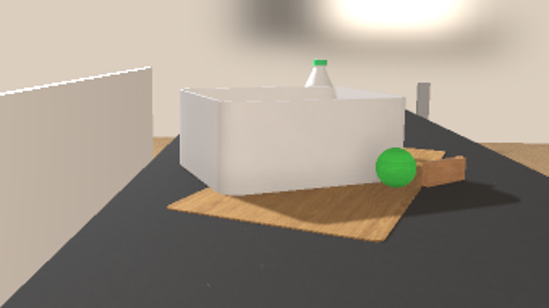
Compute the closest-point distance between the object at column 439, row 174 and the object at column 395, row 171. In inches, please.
0.6

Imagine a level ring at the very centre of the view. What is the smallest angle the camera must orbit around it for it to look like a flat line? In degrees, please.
11

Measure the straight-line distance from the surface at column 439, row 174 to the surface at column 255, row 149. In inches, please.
12.4

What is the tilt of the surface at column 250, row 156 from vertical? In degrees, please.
0

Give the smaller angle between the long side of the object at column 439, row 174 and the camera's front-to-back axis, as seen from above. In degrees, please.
53

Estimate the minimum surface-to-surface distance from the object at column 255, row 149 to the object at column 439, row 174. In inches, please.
1.9

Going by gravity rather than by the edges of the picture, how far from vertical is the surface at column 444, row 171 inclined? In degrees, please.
1

